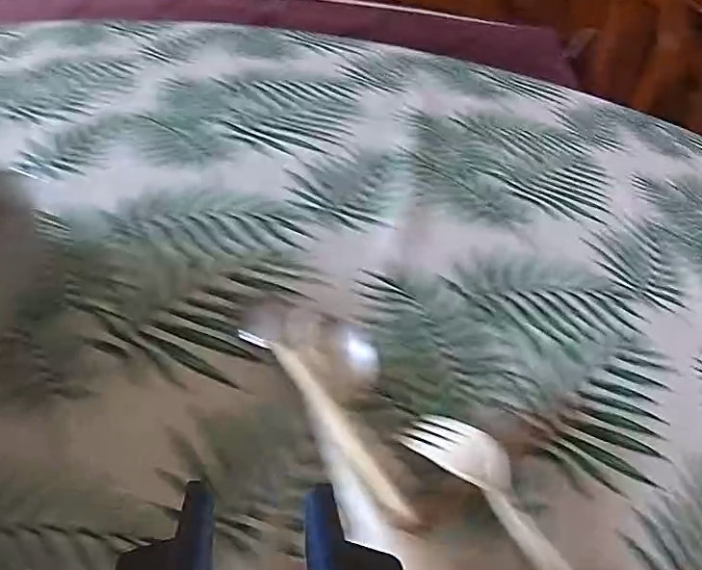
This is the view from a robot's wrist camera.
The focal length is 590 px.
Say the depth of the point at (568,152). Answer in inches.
~18.8 inches.
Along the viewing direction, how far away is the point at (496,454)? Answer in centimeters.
~22.7 centimeters.
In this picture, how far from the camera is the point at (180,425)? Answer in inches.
~9.4 inches.
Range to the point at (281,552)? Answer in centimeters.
~20.3 centimeters.
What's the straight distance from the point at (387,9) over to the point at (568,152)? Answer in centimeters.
~73.8 centimeters.
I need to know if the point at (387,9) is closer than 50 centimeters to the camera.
No.
